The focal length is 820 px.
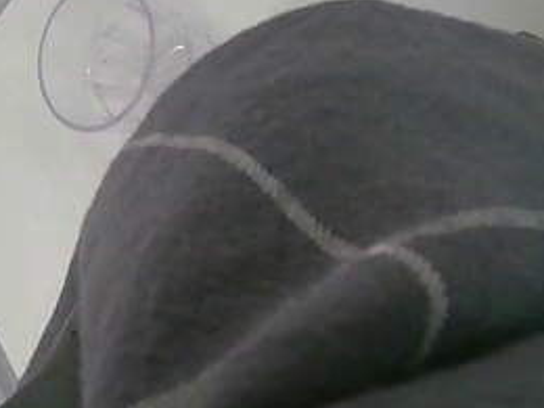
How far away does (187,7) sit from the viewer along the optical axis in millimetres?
515

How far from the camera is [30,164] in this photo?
0.58 meters

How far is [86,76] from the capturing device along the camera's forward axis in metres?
0.47

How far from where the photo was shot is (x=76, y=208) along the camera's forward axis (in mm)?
553

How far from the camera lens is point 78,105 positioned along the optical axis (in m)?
0.46

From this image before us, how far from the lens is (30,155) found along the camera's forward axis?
0.58 meters

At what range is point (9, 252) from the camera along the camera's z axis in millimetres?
586

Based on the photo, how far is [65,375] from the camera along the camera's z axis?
0.328ft
